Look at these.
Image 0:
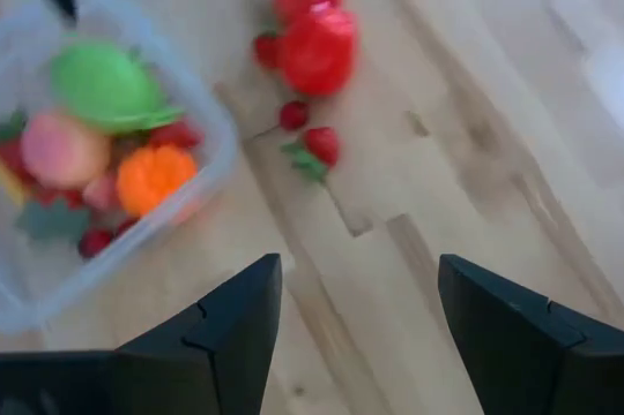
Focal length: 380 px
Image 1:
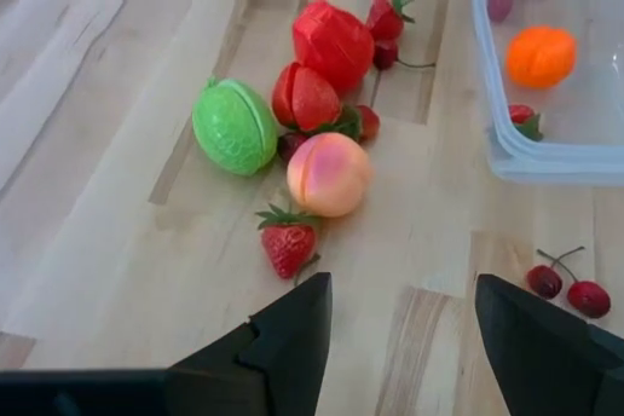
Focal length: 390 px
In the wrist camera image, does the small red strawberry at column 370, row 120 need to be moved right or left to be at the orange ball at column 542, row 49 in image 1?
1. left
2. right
2.

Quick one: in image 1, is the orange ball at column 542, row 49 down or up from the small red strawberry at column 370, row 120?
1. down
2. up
2.

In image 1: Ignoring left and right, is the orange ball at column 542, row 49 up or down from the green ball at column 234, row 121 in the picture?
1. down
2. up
2.

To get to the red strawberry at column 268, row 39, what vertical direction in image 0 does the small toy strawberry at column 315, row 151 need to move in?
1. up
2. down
1.

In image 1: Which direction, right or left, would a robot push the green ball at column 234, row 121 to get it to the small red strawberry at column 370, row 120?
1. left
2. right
2.

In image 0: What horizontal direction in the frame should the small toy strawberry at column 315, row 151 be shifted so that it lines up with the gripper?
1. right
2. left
1.

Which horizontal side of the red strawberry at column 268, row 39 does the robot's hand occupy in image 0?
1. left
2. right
2.

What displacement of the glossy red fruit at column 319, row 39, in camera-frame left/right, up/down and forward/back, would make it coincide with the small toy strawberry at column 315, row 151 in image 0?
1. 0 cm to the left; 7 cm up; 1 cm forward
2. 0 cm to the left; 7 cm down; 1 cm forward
2.

